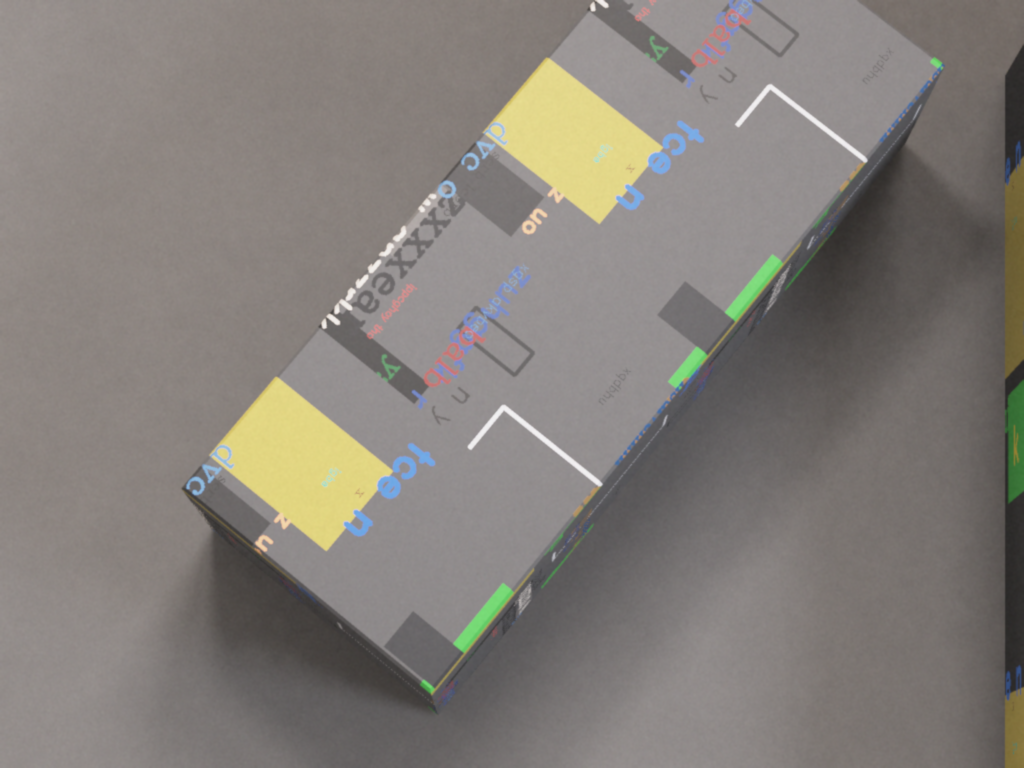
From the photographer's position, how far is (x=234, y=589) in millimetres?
709

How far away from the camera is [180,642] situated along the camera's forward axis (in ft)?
2.317

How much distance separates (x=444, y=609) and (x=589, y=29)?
0.471 ft

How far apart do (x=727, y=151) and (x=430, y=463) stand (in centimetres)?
10.3

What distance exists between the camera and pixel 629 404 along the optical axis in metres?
0.648

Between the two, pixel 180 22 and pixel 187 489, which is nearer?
pixel 187 489

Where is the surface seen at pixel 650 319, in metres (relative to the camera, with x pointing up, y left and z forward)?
(0.015, -0.033, 0.652)

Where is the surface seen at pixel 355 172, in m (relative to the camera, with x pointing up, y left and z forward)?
(0.056, 0.041, 0.730)

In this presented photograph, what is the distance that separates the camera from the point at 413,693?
2.281 ft

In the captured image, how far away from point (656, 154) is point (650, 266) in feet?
0.090

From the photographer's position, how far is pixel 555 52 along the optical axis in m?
0.664

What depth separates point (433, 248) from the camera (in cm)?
65.5

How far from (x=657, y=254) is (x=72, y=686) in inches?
7.38

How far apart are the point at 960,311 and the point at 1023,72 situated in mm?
64

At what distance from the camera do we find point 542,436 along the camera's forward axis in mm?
647

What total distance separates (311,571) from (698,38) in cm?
15.7

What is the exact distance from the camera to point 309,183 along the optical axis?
72.9cm

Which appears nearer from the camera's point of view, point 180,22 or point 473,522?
point 473,522

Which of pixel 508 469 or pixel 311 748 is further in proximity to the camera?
pixel 311 748

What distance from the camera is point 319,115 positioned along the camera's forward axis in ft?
2.404

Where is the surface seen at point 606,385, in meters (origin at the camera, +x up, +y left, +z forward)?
(0.000, -0.022, 0.649)
